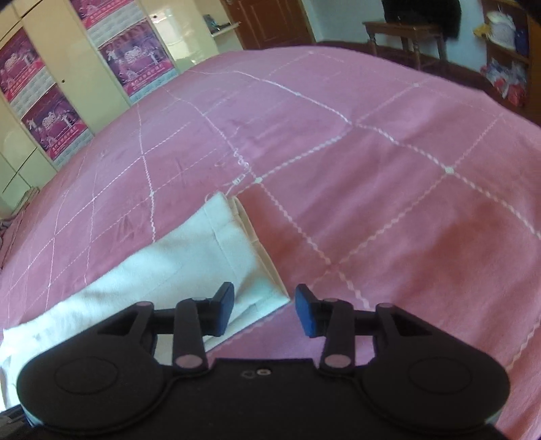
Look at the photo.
1. Which has the larger distance to the camera, the spot at pixel (164, 60) or the spot at pixel (460, 109)?
spot at pixel (164, 60)
2. Could you figure out which of the spot at pixel (230, 375) and the spot at pixel (366, 127) is farther away?
spot at pixel (366, 127)
3. What is the range offset of the spot at pixel (200, 22) behind the spot at pixel (258, 143), in centimetres?
101.2
4. What is the Euclidean distance between the spot at pixel (164, 60) and the spot at pixel (366, 127), in centimetres?
181.4
